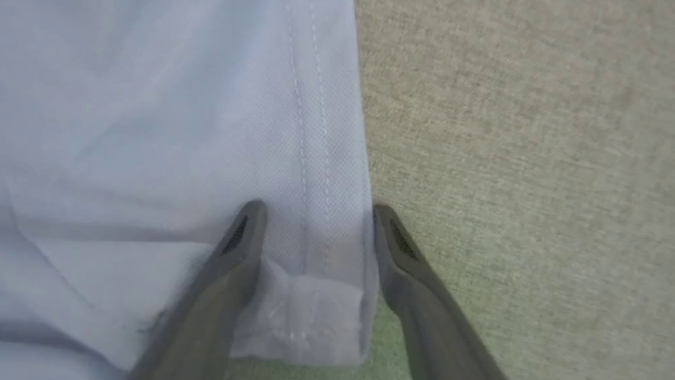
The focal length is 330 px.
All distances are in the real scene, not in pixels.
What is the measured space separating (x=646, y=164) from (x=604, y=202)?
0.054 ft

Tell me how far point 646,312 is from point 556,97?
0.07m

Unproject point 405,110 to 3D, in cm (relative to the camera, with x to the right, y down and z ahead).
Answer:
(1.9, -2.3, 9.6)

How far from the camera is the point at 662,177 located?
0.10 metres

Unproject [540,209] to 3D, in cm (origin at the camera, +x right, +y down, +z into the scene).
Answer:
(5.7, 0.6, 9.8)

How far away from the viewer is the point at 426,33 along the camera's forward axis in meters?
0.09

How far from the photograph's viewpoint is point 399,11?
0.307ft

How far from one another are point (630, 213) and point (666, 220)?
0.45 inches

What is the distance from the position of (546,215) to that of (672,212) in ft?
0.13

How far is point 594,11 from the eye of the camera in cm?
9.4

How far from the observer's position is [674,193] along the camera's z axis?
10.0 cm

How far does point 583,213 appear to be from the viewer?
3.91 inches

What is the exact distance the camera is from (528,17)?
93mm

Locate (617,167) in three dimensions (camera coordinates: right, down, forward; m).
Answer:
(0.080, -0.006, 0.099)

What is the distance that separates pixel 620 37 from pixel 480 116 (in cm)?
4.5

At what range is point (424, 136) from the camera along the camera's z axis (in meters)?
0.10

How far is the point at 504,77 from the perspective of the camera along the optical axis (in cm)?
9.5

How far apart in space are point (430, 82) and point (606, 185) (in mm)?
58
